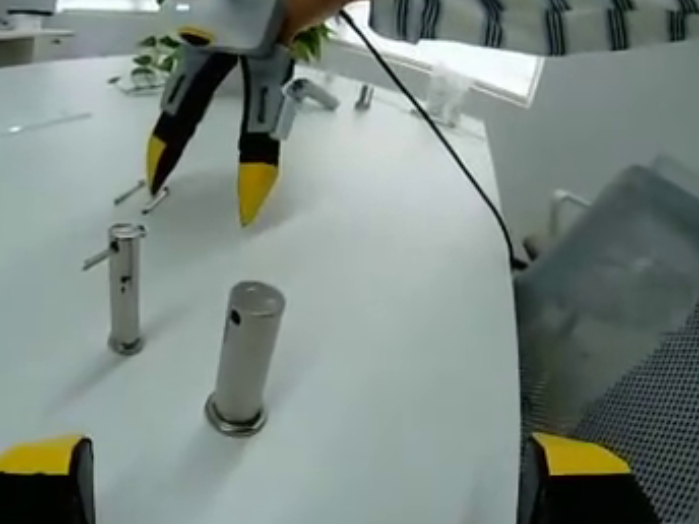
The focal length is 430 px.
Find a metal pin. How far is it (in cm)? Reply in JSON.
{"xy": [234, 409], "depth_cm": 16.4}
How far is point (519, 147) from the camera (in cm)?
205.9
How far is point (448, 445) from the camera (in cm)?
18.2
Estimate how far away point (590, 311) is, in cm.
27.3
